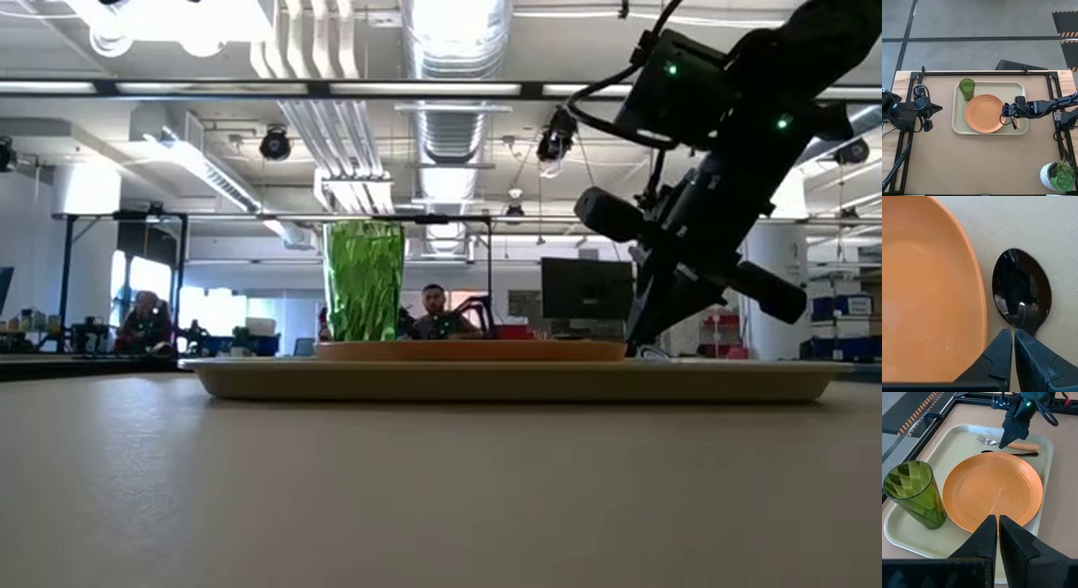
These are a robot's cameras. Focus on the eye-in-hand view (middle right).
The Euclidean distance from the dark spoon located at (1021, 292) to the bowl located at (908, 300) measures 4.0 inches.
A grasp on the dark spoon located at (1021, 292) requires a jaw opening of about 1.8 inches.
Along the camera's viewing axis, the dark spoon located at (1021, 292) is 5.7 inches out.
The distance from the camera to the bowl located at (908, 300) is 7.3 inches.
